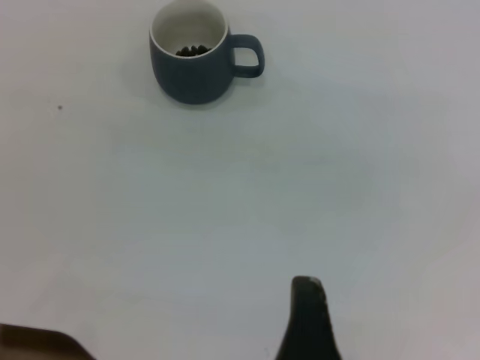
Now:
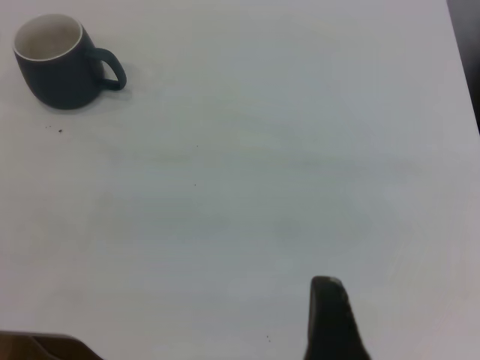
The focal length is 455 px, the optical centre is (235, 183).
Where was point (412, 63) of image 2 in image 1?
[448, 50]
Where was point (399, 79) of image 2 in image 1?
[431, 68]
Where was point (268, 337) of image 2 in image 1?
[265, 349]
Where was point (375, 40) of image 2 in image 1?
[409, 20]
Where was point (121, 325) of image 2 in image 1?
[115, 324]
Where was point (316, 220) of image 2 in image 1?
[326, 226]
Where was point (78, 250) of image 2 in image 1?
[73, 241]
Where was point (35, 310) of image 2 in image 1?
[28, 302]
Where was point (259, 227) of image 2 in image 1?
[264, 229]
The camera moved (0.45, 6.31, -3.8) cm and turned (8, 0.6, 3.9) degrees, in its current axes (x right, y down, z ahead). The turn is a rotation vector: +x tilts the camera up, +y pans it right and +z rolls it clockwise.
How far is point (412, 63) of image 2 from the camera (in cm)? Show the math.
Same point in image 1: (448, 50)
Lens distortion: small
Corrected for the turn = (448, 50) rotated by (-8, -0.6, -3.9) degrees = (428, 104)
Parallax in y = 104 - 63 = 41 px
Pixels from centre = 104 - 183 = -79 px
Depth = (focal length × move down - pixels from centre × move ahead) / parallax = (455 × 6.31 - (-79) × (-3.8)) / 41 = (2871.05 - 300.2) / 41 = 2570.85 / 41 = 62.7 cm
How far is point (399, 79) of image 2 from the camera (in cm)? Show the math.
Same point in image 1: (431, 68)
Lens distortion: small
Corrected for the turn = (431, 68) rotated by (-8, -0.6, -3.9) degrees = (414, 122)
Parallax in y = 122 - 79 = 43 px
Pixels from centre = 122 - 183 = -61 px
Depth = (focal length × move down - pixels from centre × move ahead) / parallax = (455 × 6.31 - (-61) × (-3.8)) / 43 = (2871.05 - 231.8) / 43 = 2639.25 / 43 = 61.4 cm
